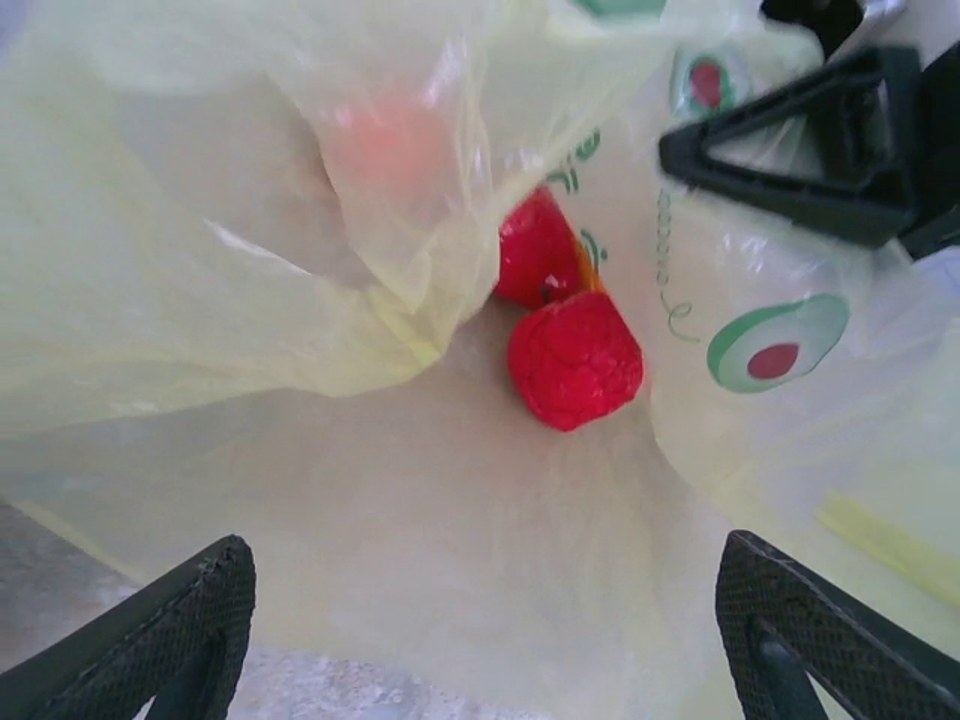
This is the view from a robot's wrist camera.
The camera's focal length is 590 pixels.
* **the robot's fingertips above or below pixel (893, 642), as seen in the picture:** Above
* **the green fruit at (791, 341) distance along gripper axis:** 4.7in
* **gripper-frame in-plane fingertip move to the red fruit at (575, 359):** Right 1.7in, then down 2.0in
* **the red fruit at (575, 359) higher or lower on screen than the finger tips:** Higher
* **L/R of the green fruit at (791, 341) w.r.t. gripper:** Right
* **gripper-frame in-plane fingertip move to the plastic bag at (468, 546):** Left 0.2in, then down 4.8in
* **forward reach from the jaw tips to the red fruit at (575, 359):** 6.9in
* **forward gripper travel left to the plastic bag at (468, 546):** 5.0in
